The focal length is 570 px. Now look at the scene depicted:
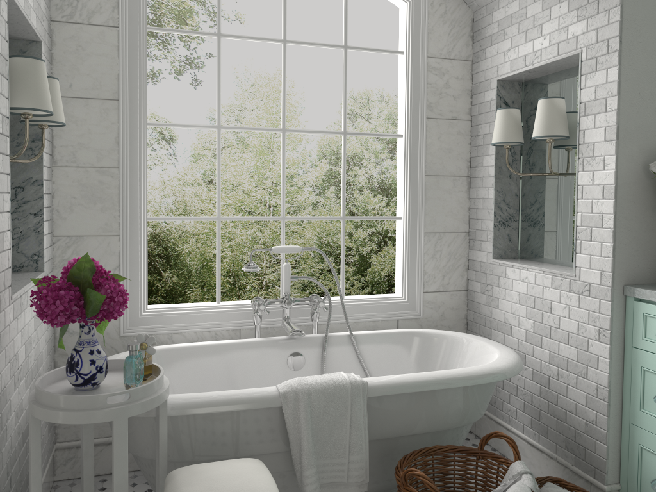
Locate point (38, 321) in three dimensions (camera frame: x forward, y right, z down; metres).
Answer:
(2.57, -1.31, 0.45)

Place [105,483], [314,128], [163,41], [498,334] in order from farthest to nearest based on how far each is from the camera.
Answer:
[314,128]
[163,41]
[498,334]
[105,483]

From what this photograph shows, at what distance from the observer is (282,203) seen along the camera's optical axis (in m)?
3.37

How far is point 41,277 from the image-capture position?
2660 millimetres

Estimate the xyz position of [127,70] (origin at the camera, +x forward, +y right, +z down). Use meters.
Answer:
(3.05, -1.08, -0.81)

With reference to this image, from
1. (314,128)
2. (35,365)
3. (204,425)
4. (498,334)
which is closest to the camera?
(204,425)

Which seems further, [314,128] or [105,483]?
[314,128]

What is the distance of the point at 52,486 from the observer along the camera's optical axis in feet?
9.78

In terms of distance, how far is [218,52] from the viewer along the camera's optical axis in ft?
10.6

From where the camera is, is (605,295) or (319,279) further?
(319,279)

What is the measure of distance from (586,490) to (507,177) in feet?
5.72

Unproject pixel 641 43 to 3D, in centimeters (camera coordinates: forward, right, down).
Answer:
(258, 143, -81)

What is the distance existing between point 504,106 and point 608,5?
924mm

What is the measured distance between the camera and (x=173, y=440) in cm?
222

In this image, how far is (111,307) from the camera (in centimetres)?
189

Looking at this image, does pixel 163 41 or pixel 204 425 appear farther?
pixel 163 41

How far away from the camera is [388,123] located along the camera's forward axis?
903 cm

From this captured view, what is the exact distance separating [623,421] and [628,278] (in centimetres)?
67

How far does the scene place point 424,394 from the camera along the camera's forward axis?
250cm

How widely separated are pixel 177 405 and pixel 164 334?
42.8 inches

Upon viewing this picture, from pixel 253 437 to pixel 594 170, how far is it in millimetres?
1962

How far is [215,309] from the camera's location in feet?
10.7

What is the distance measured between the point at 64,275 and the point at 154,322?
1.27 metres
